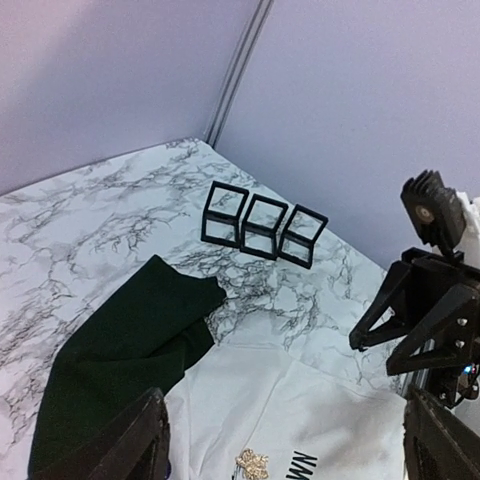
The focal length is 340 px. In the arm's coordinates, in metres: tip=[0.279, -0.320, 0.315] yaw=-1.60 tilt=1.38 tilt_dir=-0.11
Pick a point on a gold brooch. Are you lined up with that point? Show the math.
Gold brooch: at (253, 464)
Spot straight below the gripper: below the picture
Gap right in the picture ~ 0.089 m
Gap up in the picture ~ 0.064 m
Picture right, in the arm's axes = (cos(yaw), sin(yaw)) = (cos(-1.60), sin(-1.60)) = (-0.029, -1.000)
Picture up, in the arm's axes = (-sin(yaw), cos(yaw)) = (1.000, -0.029)
Move = gap right * picture right + gap up * picture up = 0.089 * (-0.029, -1.000) + 0.064 * (1.000, -0.029) = (0.061, -0.091) m
Goal = tip + move = (0.279, -0.320) + (0.061, -0.091) = (0.340, -0.411) m
Distance to move = sqrt(0.061**2 + (-0.091)**2) = 0.110 m
Lined up (within 0.02 m)? 0.110 >= 0.02, so no
